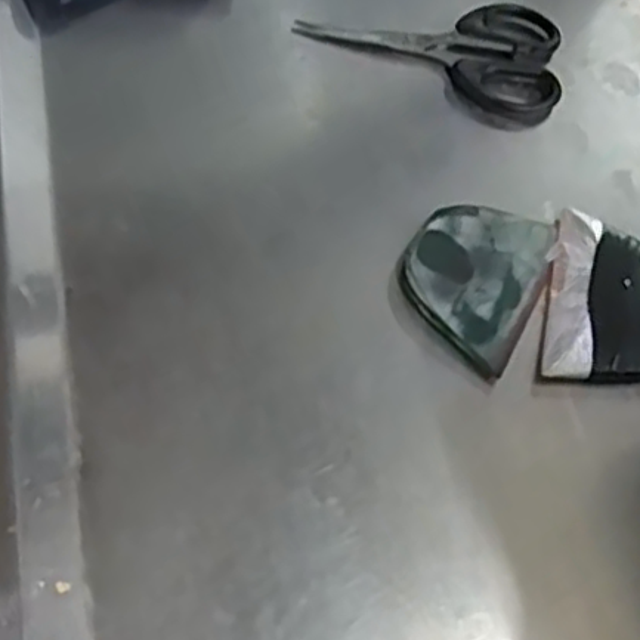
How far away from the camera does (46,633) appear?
307mm

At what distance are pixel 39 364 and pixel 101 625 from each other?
9.9cm

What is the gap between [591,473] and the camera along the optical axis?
0.357 m

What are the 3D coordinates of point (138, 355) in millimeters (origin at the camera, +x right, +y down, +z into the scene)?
(-71, 14, 361)

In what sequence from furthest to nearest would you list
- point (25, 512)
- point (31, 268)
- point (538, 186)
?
point (538, 186) → point (31, 268) → point (25, 512)

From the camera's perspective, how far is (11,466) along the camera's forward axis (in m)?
0.328

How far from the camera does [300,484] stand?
34.4cm

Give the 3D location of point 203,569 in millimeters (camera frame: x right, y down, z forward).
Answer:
(-41, 88, 325)

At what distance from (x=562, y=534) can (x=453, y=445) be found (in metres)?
0.053

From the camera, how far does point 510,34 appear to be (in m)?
0.469

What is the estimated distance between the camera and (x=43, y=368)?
350 mm

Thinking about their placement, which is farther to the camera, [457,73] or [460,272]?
[457,73]

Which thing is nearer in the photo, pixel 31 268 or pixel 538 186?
pixel 31 268

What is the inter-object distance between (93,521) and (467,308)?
0.556 feet

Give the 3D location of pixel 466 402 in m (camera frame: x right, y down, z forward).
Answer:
(0.060, 0.034, 0.370)

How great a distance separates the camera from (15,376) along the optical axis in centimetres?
34.5

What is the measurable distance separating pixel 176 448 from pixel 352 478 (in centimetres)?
6.7

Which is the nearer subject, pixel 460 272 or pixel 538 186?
pixel 460 272

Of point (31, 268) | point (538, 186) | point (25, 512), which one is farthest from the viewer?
point (538, 186)

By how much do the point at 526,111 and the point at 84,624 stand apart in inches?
12.28

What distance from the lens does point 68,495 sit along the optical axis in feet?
1.083

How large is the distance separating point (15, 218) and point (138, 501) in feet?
0.433

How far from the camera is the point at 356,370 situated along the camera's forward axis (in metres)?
0.374
